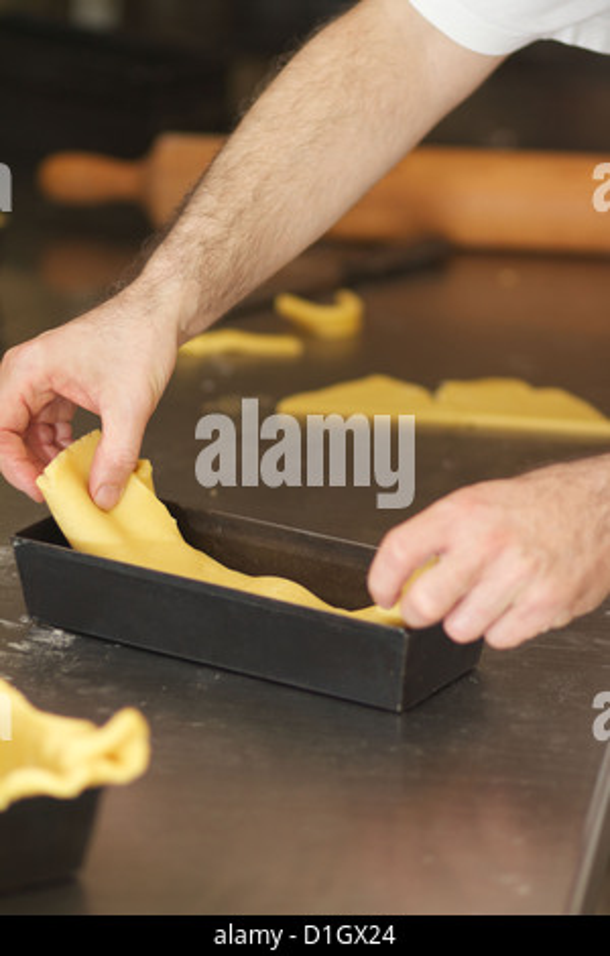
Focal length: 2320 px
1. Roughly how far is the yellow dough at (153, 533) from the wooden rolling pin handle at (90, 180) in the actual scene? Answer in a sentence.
The actual distance between the yellow dough at (153, 533) and the wooden rolling pin handle at (90, 180) is close to 1.19 m.
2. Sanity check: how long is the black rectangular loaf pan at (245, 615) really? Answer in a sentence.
The longest side of the black rectangular loaf pan at (245, 615) is approximately 0.24 m.
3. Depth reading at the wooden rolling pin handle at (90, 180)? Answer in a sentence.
From the lens, the wooden rolling pin handle at (90, 180) is about 2.41 m away.
